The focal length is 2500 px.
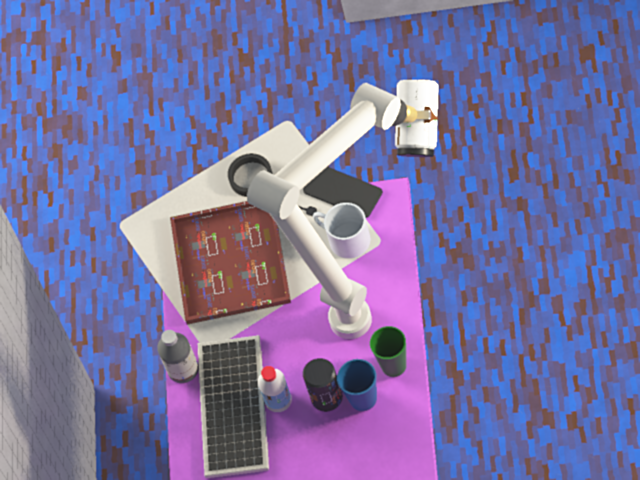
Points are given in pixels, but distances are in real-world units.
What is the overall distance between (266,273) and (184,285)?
0.175 meters

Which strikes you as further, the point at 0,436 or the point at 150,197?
the point at 150,197

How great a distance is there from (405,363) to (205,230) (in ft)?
1.821

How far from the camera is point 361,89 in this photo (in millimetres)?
4725

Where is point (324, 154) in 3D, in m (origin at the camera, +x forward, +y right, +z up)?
(4.601, 0.008, 0.157)

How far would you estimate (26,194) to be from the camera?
640.2 cm

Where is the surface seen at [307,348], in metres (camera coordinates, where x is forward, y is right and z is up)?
(5.149, -0.026, -0.223)

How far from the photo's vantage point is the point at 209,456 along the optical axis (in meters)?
5.044

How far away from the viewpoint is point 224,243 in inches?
208.37

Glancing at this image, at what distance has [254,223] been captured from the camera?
5.306 m

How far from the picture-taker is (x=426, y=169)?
626.9 centimetres

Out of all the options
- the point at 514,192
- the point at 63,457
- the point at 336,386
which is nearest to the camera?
the point at 336,386

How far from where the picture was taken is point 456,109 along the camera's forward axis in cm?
634.1

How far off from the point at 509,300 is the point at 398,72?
726 millimetres

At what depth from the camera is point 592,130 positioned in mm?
6255

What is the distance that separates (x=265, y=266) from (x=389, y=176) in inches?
42.68

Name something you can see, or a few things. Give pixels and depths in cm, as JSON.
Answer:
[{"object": "cup", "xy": [389, 350], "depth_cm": 509.4}, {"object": "mug", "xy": [345, 230], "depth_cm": 526.5}]

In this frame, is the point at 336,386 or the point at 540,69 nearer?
the point at 336,386
